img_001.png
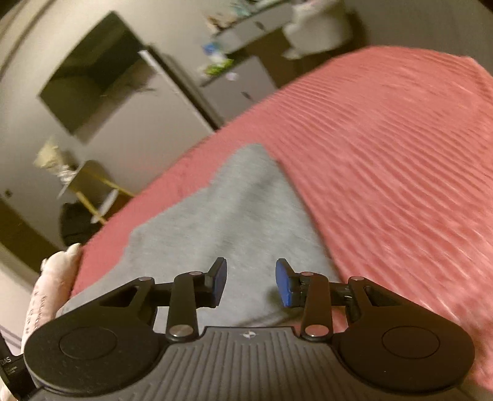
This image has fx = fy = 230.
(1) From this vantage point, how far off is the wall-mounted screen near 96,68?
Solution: Judging by eye, the wall-mounted screen near 96,68 is 128.9 centimetres from the camera.
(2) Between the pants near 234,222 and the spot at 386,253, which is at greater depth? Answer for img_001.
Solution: Between the pants near 234,222 and the spot at 386,253, the one lying at greater depth is the pants near 234,222.
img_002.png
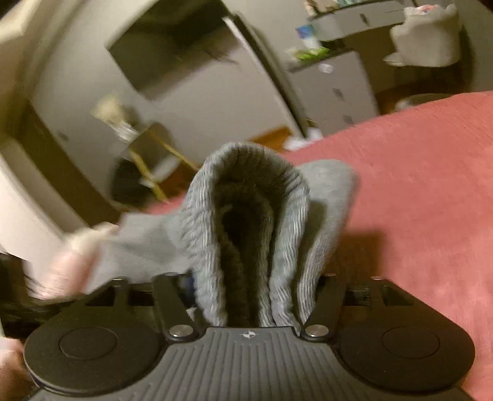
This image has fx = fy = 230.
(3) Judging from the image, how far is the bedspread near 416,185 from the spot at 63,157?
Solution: The real-world distance between the bedspread near 416,185 and the spot at 63,157 is approximately 344.7 centimetres.
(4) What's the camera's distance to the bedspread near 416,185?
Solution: The estimated depth of the bedspread near 416,185 from the camera is 25.7 centimetres.
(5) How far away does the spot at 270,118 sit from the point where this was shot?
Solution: The spot at 270,118 is at a depth of 175.8 centimetres.
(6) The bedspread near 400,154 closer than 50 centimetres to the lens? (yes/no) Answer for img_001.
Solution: yes
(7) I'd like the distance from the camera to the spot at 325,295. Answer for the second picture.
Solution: Seen from the camera, the spot at 325,295 lies at a depth of 7.8 centimetres.
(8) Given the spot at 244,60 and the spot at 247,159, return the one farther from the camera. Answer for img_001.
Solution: Checking the spot at 244,60 against the spot at 247,159, the farther from the camera turns out to be the spot at 244,60.
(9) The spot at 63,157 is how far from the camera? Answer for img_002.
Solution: The spot at 63,157 sits 225.7 centimetres from the camera.
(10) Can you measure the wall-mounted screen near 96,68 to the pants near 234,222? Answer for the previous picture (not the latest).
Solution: The Euclidean distance from the wall-mounted screen near 96,68 to the pants near 234,222 measures 197.4 centimetres.
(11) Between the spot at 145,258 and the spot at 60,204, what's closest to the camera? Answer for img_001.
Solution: In the comparison between the spot at 145,258 and the spot at 60,204, the closer to the camera is the spot at 145,258.
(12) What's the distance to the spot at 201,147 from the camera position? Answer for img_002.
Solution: The camera is separated from the spot at 201,147 by 204.5 centimetres.
